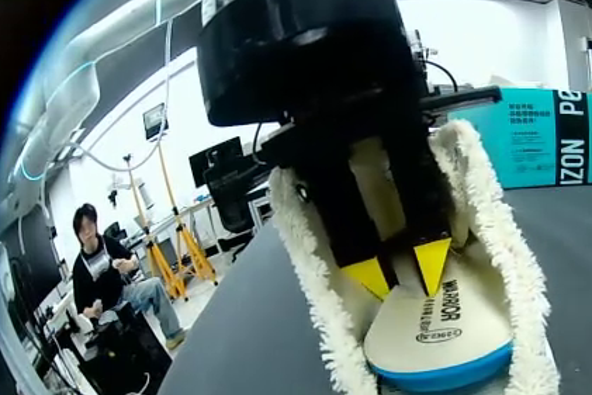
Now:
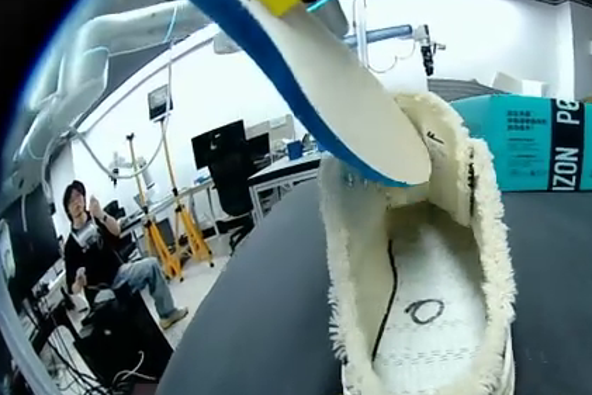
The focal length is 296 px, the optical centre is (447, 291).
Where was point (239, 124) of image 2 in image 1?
[236, 141]
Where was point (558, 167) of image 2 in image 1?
[565, 161]
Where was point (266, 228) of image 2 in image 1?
[265, 240]
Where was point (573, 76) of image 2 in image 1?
[566, 74]
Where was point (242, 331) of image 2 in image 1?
[240, 348]
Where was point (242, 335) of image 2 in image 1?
[240, 353]
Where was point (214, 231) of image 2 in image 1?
[217, 249]
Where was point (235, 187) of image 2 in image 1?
[235, 204]
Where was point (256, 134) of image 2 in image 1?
[253, 150]
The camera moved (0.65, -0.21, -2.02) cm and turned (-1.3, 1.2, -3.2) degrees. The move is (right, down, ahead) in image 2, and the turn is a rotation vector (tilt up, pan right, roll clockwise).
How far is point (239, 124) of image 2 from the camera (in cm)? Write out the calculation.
Match in image 1: (236, 141)
Lens distortion: too large to triangulate
Depth by eye ≈ 176.3 cm
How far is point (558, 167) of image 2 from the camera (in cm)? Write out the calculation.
Match in image 1: (565, 161)
Lens distortion: too large to triangulate
Depth by eye ≈ 39.8 cm
